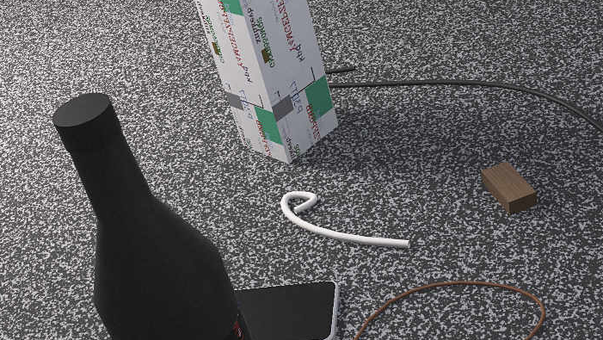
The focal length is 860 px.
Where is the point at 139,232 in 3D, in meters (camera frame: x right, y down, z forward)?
(-0.085, 0.033, 0.451)

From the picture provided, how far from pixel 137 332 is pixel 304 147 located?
1.475ft

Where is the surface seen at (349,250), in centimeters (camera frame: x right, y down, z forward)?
(4.2, 7.0, 75.5)

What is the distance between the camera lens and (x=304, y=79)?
86.1cm

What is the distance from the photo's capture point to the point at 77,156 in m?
0.427

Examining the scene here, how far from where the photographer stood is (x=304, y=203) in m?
0.812

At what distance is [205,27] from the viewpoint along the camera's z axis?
0.845m

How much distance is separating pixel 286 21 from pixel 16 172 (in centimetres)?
39.1

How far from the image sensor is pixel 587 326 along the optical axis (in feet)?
2.060

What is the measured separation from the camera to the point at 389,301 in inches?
27.15

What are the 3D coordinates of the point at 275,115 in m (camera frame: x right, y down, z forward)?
(-0.025, -0.053, 0.848)

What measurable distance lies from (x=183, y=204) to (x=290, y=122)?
13.5 cm

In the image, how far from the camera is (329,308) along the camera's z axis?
69.2 cm

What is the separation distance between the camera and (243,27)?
0.797m

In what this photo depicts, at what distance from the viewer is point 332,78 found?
3.282 feet
